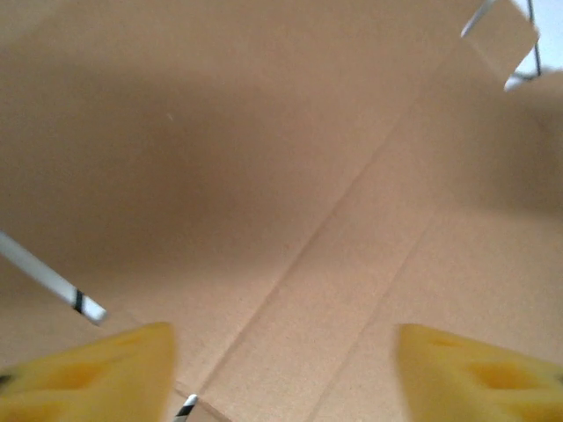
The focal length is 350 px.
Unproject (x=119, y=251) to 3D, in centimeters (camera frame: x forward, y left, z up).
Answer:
(15.4, 7.2, -1.7)

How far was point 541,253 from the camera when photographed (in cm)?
23.3

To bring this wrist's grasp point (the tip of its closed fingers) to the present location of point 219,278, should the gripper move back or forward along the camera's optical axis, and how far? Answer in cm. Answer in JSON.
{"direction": "forward", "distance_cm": 7.2}

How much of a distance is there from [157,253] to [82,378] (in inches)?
3.56

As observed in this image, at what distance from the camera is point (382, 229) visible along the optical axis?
0.648 ft

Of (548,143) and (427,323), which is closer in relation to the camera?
(427,323)

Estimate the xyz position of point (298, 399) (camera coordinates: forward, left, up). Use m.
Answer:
(0.168, -0.009, -0.090)

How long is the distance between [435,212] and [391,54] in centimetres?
10.4

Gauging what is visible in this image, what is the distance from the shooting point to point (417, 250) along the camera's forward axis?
0.20m

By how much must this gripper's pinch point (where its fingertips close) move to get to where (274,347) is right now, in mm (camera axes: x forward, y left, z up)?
(75, 4, -31)

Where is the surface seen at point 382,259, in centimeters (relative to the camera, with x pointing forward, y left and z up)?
(19.4, -5.7, -2.6)

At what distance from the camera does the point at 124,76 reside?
16.7cm

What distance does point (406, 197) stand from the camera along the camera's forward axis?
0.21 metres

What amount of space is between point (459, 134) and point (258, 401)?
20.0cm

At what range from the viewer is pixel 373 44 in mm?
217

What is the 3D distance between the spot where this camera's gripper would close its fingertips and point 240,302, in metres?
0.08

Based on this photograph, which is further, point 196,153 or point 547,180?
point 547,180

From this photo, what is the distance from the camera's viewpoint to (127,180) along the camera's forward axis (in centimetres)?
16.0

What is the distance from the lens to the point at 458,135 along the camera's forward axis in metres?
0.23

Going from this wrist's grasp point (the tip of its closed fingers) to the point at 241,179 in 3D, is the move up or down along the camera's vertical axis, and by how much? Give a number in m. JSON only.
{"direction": "up", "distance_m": 0.051}

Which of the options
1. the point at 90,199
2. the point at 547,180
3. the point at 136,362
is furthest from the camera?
the point at 547,180

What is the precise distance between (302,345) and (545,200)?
8.01 inches

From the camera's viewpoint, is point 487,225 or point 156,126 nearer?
point 156,126

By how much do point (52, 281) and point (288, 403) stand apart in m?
0.12

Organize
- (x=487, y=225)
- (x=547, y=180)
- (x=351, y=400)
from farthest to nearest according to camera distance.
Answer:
(x=547, y=180), (x=487, y=225), (x=351, y=400)

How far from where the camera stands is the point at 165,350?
0.306 ft

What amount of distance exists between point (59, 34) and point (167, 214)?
0.321 ft
